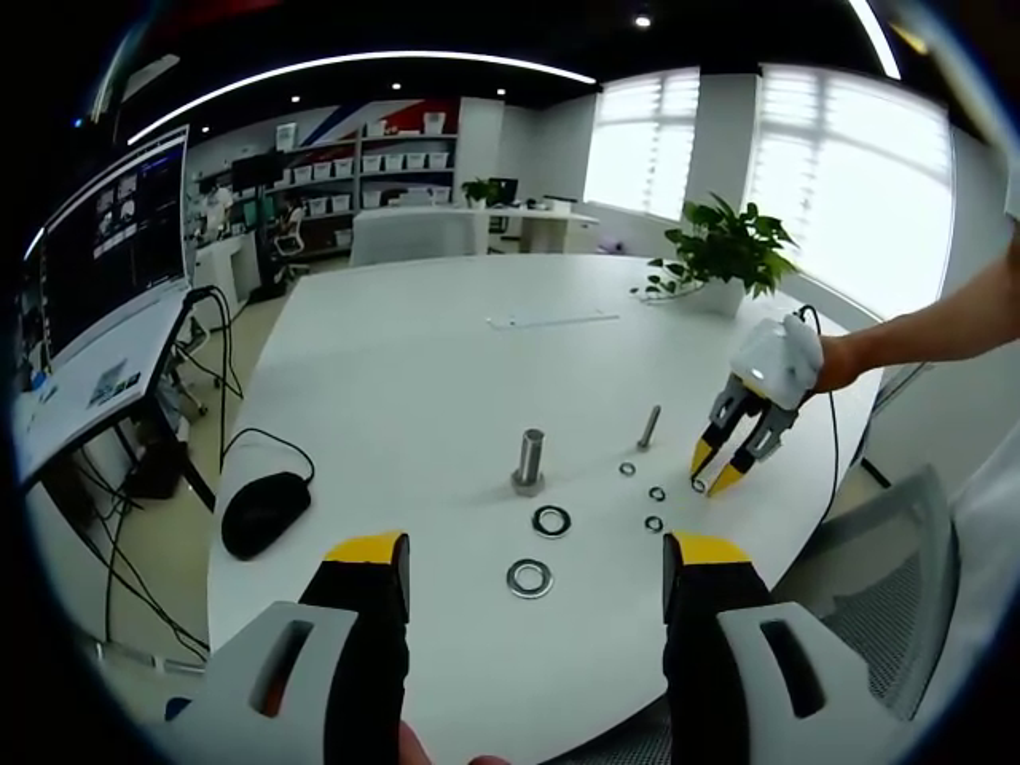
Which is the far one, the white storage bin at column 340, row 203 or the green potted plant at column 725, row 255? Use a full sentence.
Measured from the camera, the farther of the white storage bin at column 340, row 203 and the green potted plant at column 725, row 255 is the white storage bin.
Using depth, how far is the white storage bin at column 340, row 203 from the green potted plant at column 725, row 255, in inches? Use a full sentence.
From the white storage bin at column 340, row 203 to the green potted plant at column 725, row 255 it is 179.7 inches.
